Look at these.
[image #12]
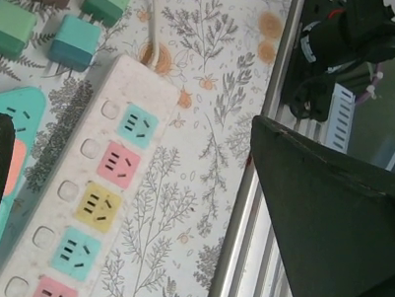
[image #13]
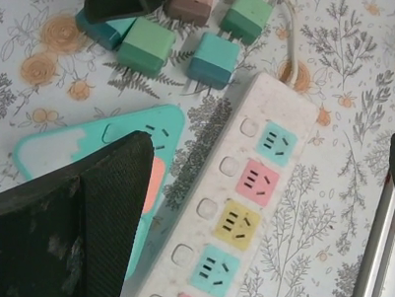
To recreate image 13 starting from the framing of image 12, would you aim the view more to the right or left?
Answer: left
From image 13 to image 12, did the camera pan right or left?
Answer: right
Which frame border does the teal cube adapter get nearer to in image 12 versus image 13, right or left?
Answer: left
